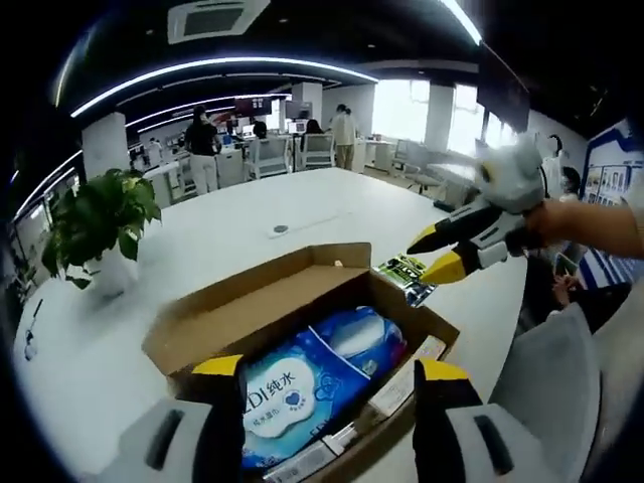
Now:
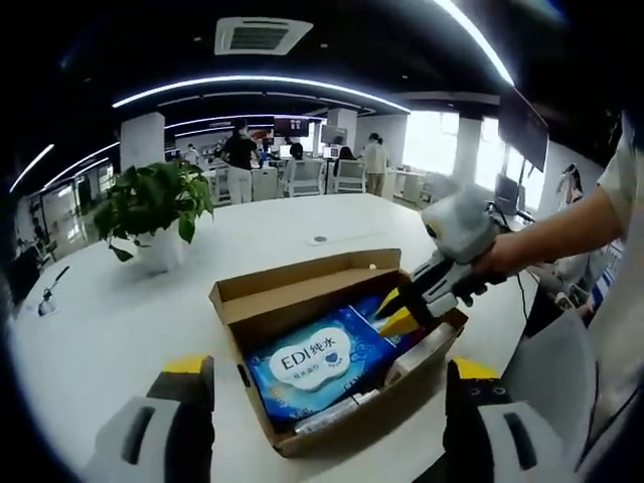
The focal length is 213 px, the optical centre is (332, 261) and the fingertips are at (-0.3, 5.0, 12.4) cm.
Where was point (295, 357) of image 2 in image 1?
[251, 399]
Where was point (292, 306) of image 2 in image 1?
[240, 340]
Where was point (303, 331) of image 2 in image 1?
[256, 365]
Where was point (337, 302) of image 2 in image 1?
[294, 325]
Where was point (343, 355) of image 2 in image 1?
[306, 394]
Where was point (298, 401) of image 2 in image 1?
[263, 449]
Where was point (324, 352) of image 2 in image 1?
[283, 392]
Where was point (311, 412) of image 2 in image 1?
[278, 459]
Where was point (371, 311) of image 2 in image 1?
[337, 331]
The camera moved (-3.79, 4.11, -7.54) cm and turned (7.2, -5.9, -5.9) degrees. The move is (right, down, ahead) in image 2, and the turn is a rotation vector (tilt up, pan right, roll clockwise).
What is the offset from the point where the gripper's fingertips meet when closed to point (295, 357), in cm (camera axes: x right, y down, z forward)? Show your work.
Match in image 1: (251, 399)
Lens distortion: too large to triangulate
Estimated depth: about 24.6 cm
Right of the camera: about -4.6 cm
Down from the camera: about 12.1 cm
From the fingertips = (right, down, depth) - fingertips = (-4.6, 12.1, 24.6) - (-0.3, 5.0, 12.4) = (-4.3, 7.1, 12.2) cm
Between the fingers? no
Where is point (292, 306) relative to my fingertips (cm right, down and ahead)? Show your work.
Match in image 1: (240, 340)
Lens distortion: too large to triangulate
Estimated depth: about 26.4 cm
Right of the camera: about -5.1 cm
Down from the camera: about 5.7 cm
From the fingertips = (right, down, depth) - fingertips = (-5.1, 5.7, 26.4) - (-0.3, 5.0, 12.4) = (-4.8, 0.7, 14.0) cm
Between the fingers? no
